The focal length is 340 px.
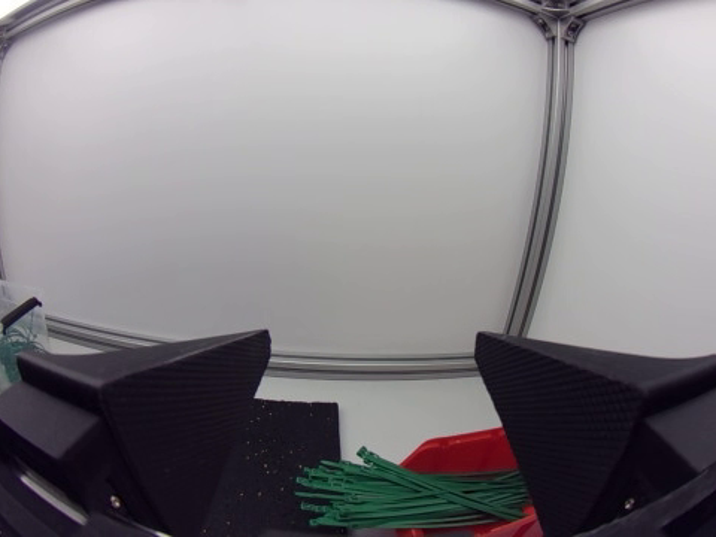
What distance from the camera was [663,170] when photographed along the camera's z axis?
0.298 meters

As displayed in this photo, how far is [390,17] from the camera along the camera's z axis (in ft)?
1.488

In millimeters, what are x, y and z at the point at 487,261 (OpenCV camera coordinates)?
(250, -12, 627)

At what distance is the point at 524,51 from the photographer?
1.579 ft

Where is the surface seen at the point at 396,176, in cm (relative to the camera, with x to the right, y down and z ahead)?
(6.4, -15.5, 55.9)

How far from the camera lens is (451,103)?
1.697 feet

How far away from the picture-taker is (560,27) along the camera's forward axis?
1.401ft

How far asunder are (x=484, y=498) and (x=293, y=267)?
0.484 m

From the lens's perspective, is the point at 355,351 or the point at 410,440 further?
the point at 355,351

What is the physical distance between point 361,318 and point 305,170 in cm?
29.5

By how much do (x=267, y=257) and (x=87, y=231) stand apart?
0.416 metres

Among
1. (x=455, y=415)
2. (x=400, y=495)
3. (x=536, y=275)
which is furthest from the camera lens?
(x=536, y=275)

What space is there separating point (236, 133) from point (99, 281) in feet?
1.474

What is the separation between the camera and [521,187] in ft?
1.897

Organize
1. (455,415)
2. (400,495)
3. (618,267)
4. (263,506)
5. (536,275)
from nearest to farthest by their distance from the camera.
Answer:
(400,495)
(263,506)
(618,267)
(455,415)
(536,275)

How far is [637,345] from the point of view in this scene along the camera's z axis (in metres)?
0.342

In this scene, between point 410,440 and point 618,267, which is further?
point 410,440

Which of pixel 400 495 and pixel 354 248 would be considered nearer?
pixel 400 495

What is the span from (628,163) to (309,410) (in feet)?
2.102

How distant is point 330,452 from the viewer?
450 millimetres

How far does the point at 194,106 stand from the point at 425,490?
2.179 feet

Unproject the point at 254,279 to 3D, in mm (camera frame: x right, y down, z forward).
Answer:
(-191, 22, 607)

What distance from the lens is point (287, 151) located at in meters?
0.530
